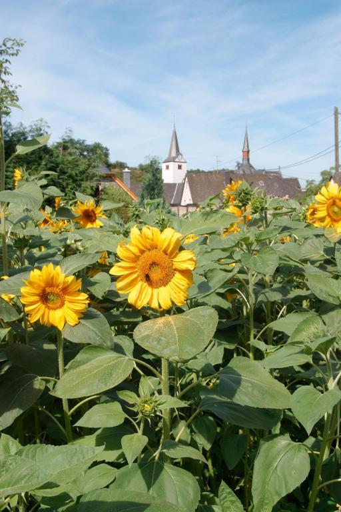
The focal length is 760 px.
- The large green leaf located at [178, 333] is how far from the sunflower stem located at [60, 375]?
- About 42 cm.
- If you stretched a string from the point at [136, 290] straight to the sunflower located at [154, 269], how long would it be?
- About 9 cm.
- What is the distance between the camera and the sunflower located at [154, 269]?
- About 233 cm.
